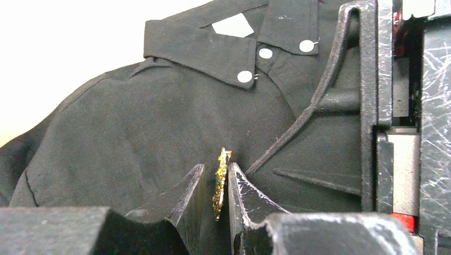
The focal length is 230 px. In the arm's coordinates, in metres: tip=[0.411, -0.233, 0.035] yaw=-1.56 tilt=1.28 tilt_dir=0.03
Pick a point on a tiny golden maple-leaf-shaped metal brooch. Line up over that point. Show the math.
Tiny golden maple-leaf-shaped metal brooch: at (226, 153)
Spot straight below the gripper: (216, 168)
Offset right in the picture ~ 0.006 m
Offset up in the picture ~ 0.009 m
Picture right, in the arm's axes = (cos(yaw), sin(yaw)) = (cos(-1.56), sin(-1.56)) = (0.011, -1.000)
Picture up, in the arm's axes = (-sin(yaw), cos(yaw)) = (1.000, 0.011)
Move = offset right * picture right + offset up * picture up = 0.006 * (0.011, -1.000) + 0.009 * (1.000, 0.011) = (0.009, -0.006) m
Target = tip + move = (0.411, -0.233) + (0.009, -0.006) = (0.420, -0.239) m
Distance to move = sqrt(0.009**2 + (-0.006)**2) = 0.011 m
Lined up before the move (within 0.02 m)? 0.011 < 0.02, so yes
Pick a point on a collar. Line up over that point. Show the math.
Collar: at (219, 54)
Spot straight below the gripper: (216, 168)
Offset right in the picture ~ -0.001 m
Offset up in the picture ~ 0.100 m
Picture right, in the arm's axes = (cos(yaw), sin(yaw)) = (cos(-1.56), sin(-1.56)) = (0.011, -1.000)
Picture up, in the arm's axes = (-sin(yaw), cos(yaw)) = (1.000, 0.011)
Move = offset right * picture right + offset up * picture up = -0.001 * (0.011, -1.000) + 0.100 * (1.000, 0.011) = (0.100, 0.002) m
Target = tip + move = (0.411, -0.233) + (0.100, 0.002) = (0.511, -0.231) m
Distance to move = sqrt(0.100**2 + 0.002**2) = 0.100 m
Lined up before the move (within 0.02 m)? 0.100 >= 0.02, so no
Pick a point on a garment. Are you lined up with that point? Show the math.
Garment: at (146, 122)
Spot straight below the gripper: (216, 168)
Offset right in the picture ~ -0.052 m
Offset up in the picture ~ 0.034 m
Picture right, in the arm's axes = (cos(yaw), sin(yaw)) = (cos(-1.56), sin(-1.56)) = (0.011, -1.000)
Picture up, in the arm's axes = (-sin(yaw), cos(yaw)) = (1.000, 0.011)
Move = offset right * picture right + offset up * picture up = -0.052 * (0.011, -1.000) + 0.034 * (1.000, 0.011) = (0.033, 0.052) m
Target = tip + move = (0.411, -0.233) + (0.033, 0.052) = (0.444, -0.181) m
Distance to move = sqrt(0.033**2 + 0.052**2) = 0.062 m
Lined up (within 0.02 m)? 0.062 >= 0.02, so no
